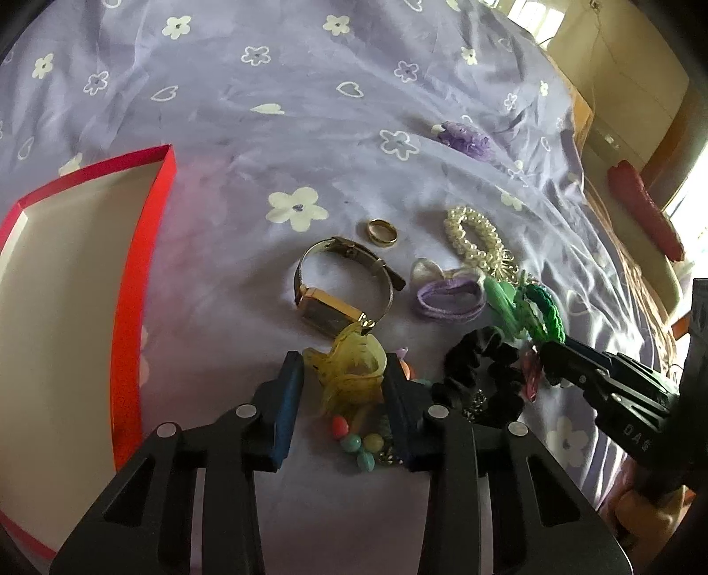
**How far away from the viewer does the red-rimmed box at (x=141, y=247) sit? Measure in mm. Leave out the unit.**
120

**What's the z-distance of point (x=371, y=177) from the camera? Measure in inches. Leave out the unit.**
8.4

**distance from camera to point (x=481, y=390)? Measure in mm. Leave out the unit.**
127

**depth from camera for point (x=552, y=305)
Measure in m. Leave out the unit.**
0.147

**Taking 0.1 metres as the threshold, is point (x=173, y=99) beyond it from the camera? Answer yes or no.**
Yes.

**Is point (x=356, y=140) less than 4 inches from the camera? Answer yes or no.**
No.

